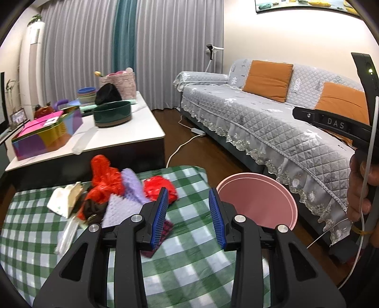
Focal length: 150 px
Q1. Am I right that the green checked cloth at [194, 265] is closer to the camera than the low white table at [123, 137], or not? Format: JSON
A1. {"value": true}

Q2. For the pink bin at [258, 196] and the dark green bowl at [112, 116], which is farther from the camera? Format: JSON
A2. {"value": "pink bin"}

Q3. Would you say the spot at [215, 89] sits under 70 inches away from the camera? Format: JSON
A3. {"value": true}

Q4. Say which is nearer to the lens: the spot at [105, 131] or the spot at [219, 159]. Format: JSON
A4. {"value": "spot at [105, 131]"}

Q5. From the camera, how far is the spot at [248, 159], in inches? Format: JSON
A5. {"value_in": 32.4}

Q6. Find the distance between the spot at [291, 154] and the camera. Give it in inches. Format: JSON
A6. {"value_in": 20.9}

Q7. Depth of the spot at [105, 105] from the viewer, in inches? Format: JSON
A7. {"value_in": 18.6}

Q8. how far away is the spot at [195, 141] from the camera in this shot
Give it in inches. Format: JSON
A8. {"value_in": 50.5}

